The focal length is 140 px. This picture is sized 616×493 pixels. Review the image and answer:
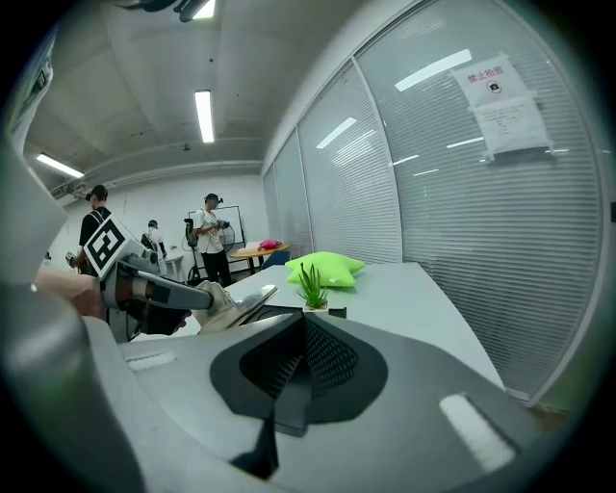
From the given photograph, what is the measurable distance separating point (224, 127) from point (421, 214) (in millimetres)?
3786

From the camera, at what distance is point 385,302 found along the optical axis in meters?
0.42

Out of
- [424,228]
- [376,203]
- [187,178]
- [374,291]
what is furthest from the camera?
[187,178]

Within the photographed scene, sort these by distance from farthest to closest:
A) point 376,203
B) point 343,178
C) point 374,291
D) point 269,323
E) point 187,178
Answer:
point 187,178 → point 343,178 → point 376,203 → point 374,291 → point 269,323

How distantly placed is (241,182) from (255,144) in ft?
3.36

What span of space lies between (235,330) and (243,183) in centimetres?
396.8

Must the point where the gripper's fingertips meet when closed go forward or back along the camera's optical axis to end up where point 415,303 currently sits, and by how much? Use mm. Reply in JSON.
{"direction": "forward", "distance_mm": 265}

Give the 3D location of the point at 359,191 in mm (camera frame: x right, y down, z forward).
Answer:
(377, -385, 1003)

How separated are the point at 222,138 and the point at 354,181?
294.5 cm

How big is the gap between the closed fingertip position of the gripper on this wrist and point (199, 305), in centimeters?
13.8

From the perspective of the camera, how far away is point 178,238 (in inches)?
109.14

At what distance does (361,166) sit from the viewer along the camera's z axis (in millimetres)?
937

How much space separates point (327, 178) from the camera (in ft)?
4.25

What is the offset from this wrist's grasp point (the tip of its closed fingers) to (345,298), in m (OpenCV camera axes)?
(0.139, 0.146, 0.389)

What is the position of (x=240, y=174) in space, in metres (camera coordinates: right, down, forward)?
(-1.725, -1.745, 3.304)

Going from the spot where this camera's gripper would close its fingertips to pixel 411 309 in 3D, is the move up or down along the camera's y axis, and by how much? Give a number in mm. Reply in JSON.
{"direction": "down", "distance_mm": 140}

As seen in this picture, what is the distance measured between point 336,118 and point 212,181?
10.885 feet

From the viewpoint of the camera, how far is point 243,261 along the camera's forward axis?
3.41 meters

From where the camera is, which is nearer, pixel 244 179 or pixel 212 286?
pixel 212 286

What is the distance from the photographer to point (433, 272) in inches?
25.25

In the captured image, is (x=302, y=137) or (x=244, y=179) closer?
(x=302, y=137)

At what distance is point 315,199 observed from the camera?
1547mm

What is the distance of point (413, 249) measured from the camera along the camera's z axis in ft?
2.41

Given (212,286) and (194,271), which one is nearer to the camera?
(212,286)

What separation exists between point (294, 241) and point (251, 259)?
2.596 ft

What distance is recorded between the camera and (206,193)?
118.07 inches

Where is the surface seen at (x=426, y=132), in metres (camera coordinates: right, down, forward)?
(0.606, -0.567, 0.508)
